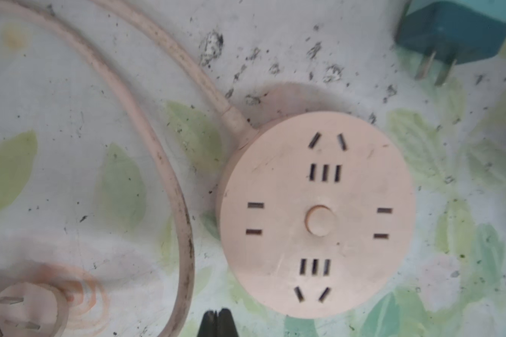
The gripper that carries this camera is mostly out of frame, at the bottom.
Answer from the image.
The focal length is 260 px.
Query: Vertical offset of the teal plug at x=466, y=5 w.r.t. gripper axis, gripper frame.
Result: up 4.1in
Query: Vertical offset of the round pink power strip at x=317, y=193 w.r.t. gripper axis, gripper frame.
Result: up 1.1in
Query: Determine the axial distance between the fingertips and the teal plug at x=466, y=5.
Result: ~3.2in
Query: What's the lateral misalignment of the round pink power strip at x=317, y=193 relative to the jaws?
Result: right 1.9in
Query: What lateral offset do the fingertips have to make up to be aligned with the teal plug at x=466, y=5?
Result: right 4.6in
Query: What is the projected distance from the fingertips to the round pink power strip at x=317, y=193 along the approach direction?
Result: ~1.9in
